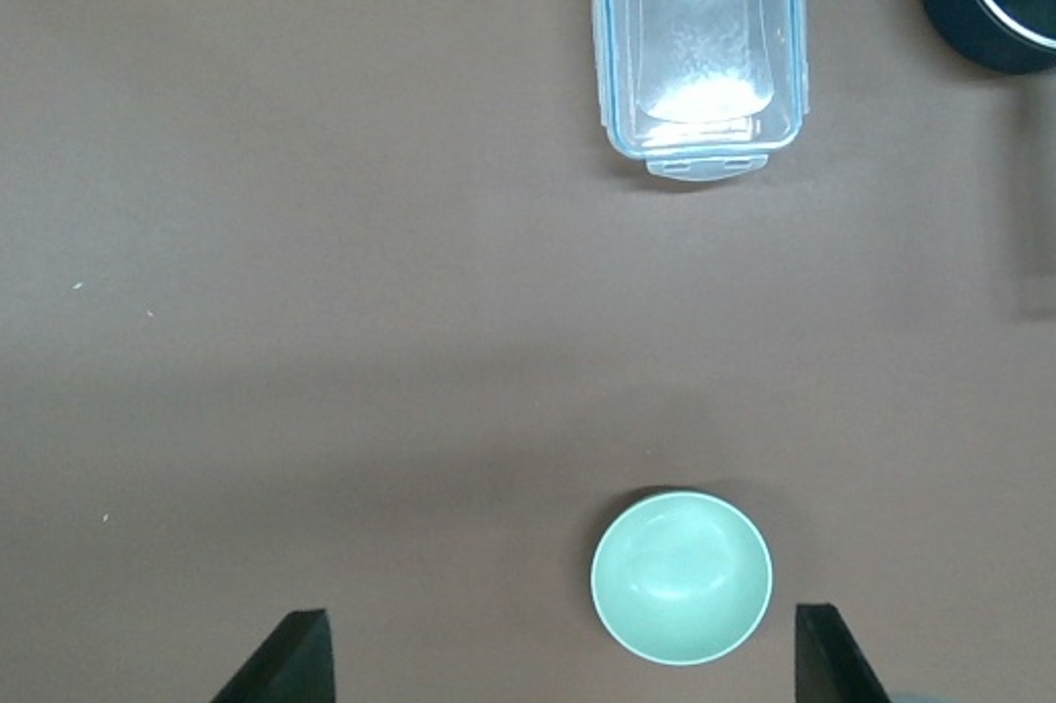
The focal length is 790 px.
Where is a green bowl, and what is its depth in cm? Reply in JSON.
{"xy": [681, 563], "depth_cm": 62.7}
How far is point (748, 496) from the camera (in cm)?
62.8
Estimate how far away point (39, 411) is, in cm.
61.8
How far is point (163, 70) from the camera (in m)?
0.585
